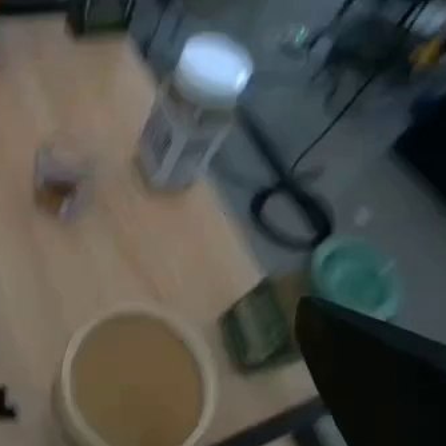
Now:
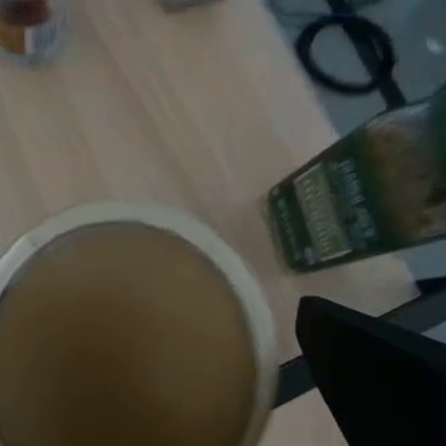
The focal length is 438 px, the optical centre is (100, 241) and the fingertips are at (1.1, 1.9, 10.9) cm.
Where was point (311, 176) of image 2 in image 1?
[244, 305]
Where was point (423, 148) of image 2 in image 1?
[297, 290]
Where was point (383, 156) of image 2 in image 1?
[280, 295]
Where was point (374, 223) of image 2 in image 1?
[278, 337]
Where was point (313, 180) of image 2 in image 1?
[245, 307]
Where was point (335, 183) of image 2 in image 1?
[257, 310]
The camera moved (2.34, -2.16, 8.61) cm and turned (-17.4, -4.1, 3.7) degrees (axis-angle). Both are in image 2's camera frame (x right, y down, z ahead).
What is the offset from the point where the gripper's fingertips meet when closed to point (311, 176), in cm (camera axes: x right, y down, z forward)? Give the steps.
Match in image 1: (244, 305)
Lens distortion: small
With the camera's turn undone = (244, 305) rotated by (17.4, 4.1, -3.7) degrees = (280, 160)
Parallax in x = 280 - 311 = -31 px
Pixels from centre = 280 - 100 = 180 px
Depth = (focal length * move right - pixels from centre * move ahead) / parallax = (438 * 2.34 - 180 * 8.61) / (-31) = (1024.92 - 1549.8) / (-31) = -524.88 / (-31) = 16.9 cm
Right of the camera = (x - centre x) * depth / focal length = (311 - 100) * 16.9 / 438 = 8.1 cm
Down from the camera = (y - centre y) * depth / focal length = (176 - 241) * 16.9 / 438 = -2.5 cm
From the fingertips = (right, down, depth) - fingertips = (8.1, -2.5, 16.9) - (1.1, 1.9, 10.9) = (7.0, -4.4, 6.0) cm
If I closed now, would that point be between the fingertips? no
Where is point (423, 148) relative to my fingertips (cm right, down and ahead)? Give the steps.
Match in image 1: (297, 290)
Lens distortion: small
With the camera's turn undone = (297, 290) rotated by (17.4, 4.1, -3.7) degrees = (338, 140)
Parallax in x = 338 - 423 = -85 px
Pixels from centre = 338 - 100 = 238 px
Depth = (focal length * move right - pixels from centre * move ahead) / parallax = (438 * 2.34 - 238 * 8.61) / (-85) = (1024.92 - 2049.18) / (-85) = -1024.26 / (-85) = 12.1 cm
Right of the camera: about 9.1 cm
Down from the camera: about -2.6 cm
From the fingertips = (right, down, depth) - fingertips = (9.1, -2.6, 12.1) - (1.1, 1.9, 10.9) = (8.0, -4.5, 1.2) cm
If I closed now, would that point be between the fingertips? no
